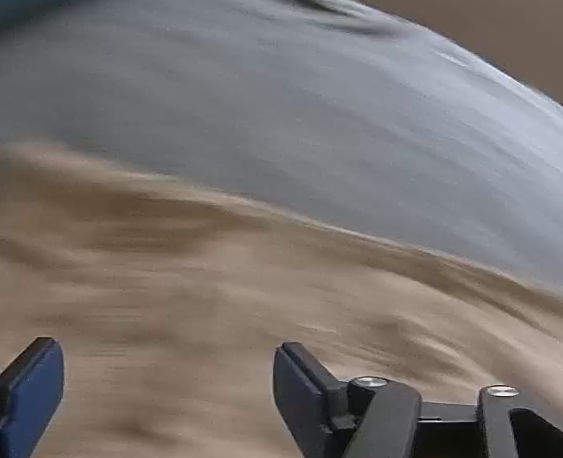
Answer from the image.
From where the camera stands, is point (528,153) or point (39,90) closer?
Point (39,90).
Which is the more distant of point (104,348) and point (452,15)?
Point (452,15).
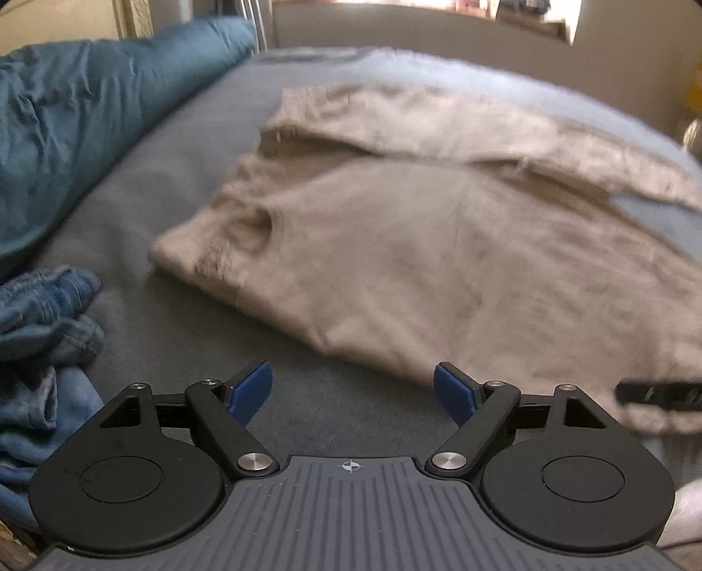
From where the camera stands, is point (567,390) or point (461,77) closer?
Point (567,390).
Which is the more distant of point (205,80) and point (230,276)?
Point (205,80).
